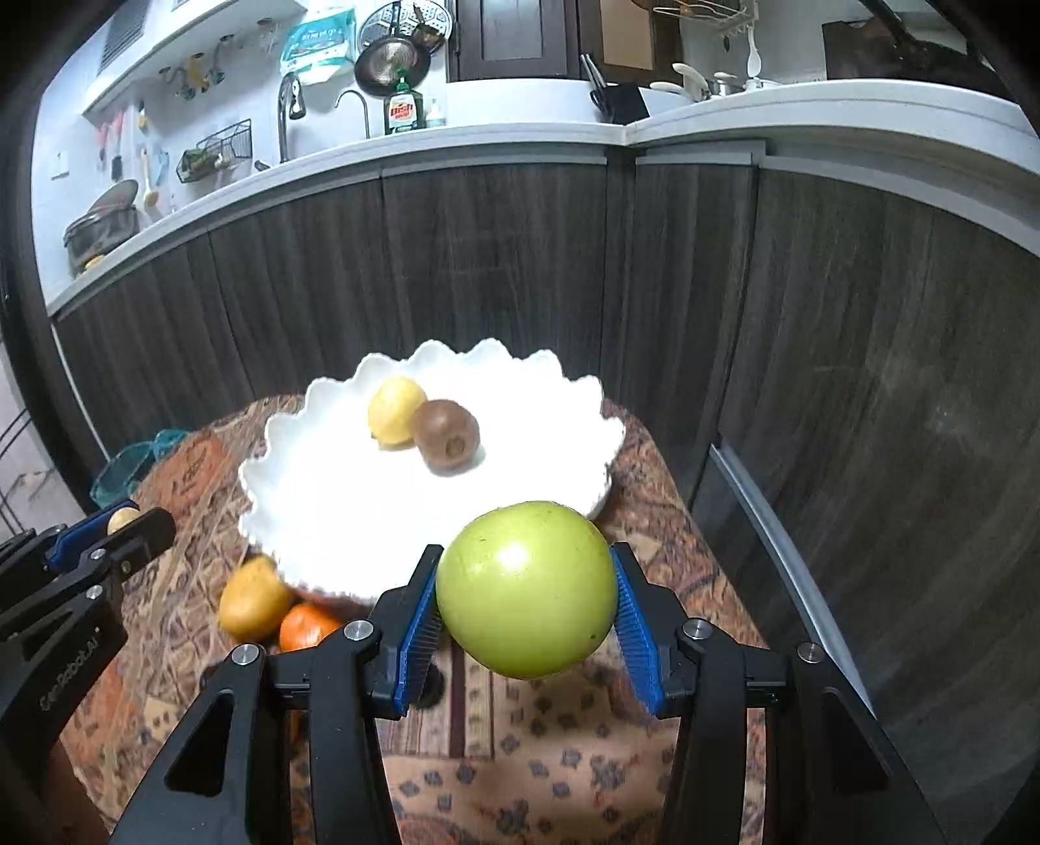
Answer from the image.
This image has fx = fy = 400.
If this scene were split into depth-ordered layers for compositing, would the layer for the green apple sit above the layer for the kiwi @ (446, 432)? -> Yes
In a coordinate system for this image where y increases upward, would the kiwi get a higher y value than the green apple? -> Yes
If the white scalloped bowl @ (344, 515) were slid straight up to the top edge of the photo, would it still be in the right half? -> No
Moving sideways at a steady speed, the white scalloped bowl @ (344, 515) would exit the picture slowest by heading which way, right or left? -> Right
If a robot cleared objects in order of distance from the camera, farthest first, would the lemon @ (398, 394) be cleared before the green apple? -> Yes
